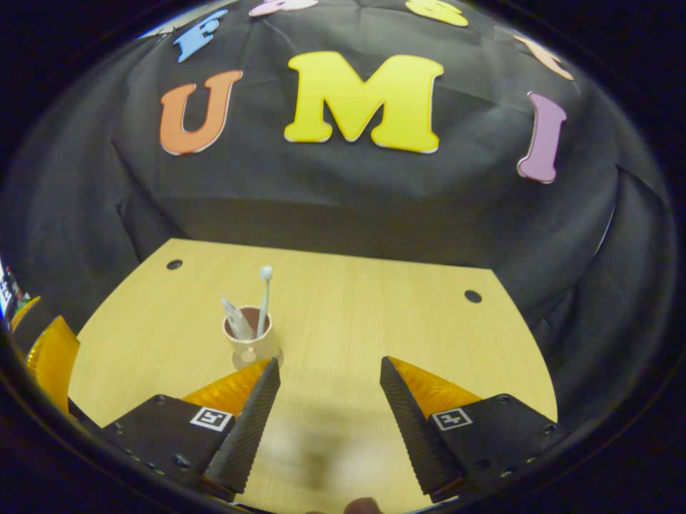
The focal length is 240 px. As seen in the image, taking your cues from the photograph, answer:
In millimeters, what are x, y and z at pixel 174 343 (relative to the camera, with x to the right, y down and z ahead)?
(-371, 206, 385)

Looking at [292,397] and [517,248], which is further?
[517,248]

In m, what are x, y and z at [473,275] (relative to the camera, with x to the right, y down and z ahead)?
(0.431, 0.059, 0.691)

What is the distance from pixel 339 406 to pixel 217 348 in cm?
27.8

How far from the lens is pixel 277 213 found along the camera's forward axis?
1.985 feet

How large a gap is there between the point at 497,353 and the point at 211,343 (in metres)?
0.65

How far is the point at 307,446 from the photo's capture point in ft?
0.82

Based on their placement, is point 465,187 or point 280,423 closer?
point 280,423

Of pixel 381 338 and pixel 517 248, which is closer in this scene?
pixel 381 338

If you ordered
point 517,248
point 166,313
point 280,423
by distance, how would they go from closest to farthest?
point 280,423 → point 166,313 → point 517,248

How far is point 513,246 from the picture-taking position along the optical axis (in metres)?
0.57

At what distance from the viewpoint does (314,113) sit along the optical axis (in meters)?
0.44

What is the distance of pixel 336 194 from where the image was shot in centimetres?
55.3

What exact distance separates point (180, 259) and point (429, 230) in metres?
0.76

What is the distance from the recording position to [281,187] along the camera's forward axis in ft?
1.82

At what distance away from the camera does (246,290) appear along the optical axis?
557 millimetres

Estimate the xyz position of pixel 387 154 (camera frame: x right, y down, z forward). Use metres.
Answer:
(0.104, -0.266, 0.486)

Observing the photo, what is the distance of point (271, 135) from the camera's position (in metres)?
0.48

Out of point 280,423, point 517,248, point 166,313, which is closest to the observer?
point 280,423

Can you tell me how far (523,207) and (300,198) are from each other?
59.9 centimetres

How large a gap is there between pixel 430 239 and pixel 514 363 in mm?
433

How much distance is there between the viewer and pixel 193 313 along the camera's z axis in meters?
0.47

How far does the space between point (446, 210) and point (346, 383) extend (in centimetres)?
49.5
